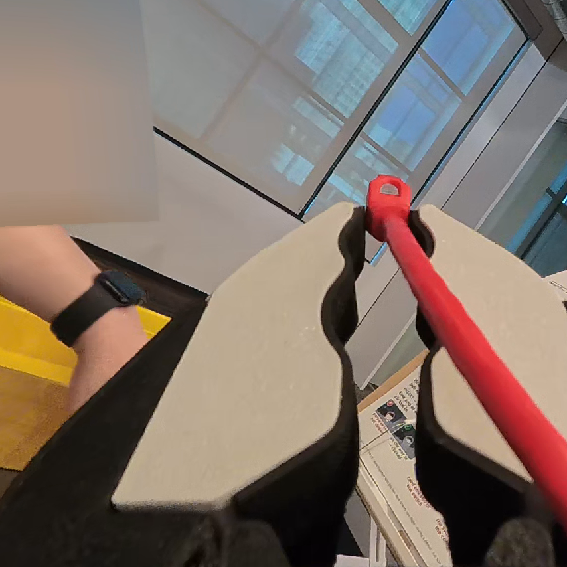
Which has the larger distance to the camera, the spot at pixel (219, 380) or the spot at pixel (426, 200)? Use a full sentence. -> Of the two, the spot at pixel (219, 380) and the spot at pixel (426, 200), the farther is the spot at pixel (426, 200).
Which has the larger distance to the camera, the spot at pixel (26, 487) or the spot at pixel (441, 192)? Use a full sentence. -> Of the two, the spot at pixel (26, 487) and the spot at pixel (441, 192), the farther is the spot at pixel (441, 192).
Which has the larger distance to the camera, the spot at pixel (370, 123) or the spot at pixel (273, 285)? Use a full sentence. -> Of the two, the spot at pixel (370, 123) and the spot at pixel (273, 285), the farther is the spot at pixel (370, 123).
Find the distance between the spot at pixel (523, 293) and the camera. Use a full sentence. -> Measured from the camera, the spot at pixel (523, 293) is 90 mm away.
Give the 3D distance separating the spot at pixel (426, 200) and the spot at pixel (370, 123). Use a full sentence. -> The distance from the spot at pixel (426, 200) to the spot at pixel (370, 123) is 726 mm.
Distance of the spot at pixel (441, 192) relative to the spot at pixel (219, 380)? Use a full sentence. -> The distance of the spot at pixel (219, 380) from the spot at pixel (441, 192) is about 3962 mm.
